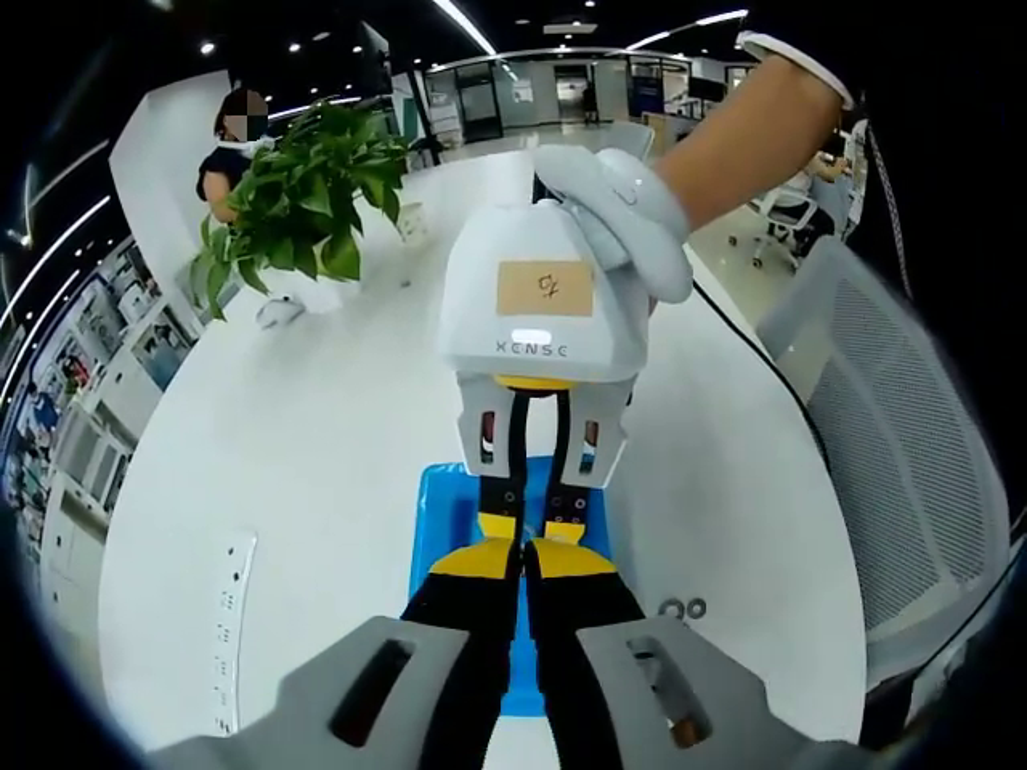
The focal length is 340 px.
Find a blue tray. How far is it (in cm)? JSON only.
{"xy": [446, 498], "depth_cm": 24.3}
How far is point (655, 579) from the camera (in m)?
0.201
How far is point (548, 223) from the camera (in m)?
0.090
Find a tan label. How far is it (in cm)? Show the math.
Pixel: (533, 287)
Edges: (498, 288), (591, 288)
Apparent size = 591 - 498 = 93 px
Real size ≈ 2.5 cm
Depth = focal length · real size / apparent size = 340 · 2.5 / 93 = 9.1 cm
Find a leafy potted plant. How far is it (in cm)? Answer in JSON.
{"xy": [297, 223], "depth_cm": 34.7}
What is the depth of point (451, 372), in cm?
36.6
